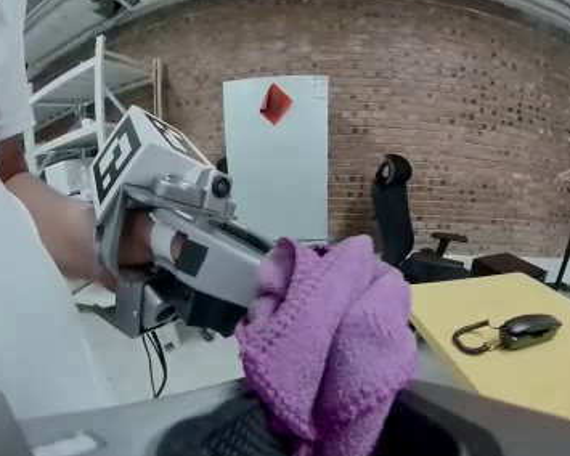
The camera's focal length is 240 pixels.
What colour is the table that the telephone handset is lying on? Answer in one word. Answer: Yellow
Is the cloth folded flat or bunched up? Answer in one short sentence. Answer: The cloth is bunched up.
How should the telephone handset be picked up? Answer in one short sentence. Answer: Grip it around the middle of its body and avoid tugging on the coiled cord.
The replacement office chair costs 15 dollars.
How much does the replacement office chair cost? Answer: 15 dollars
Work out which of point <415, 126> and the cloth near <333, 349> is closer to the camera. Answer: the cloth near <333, 349>
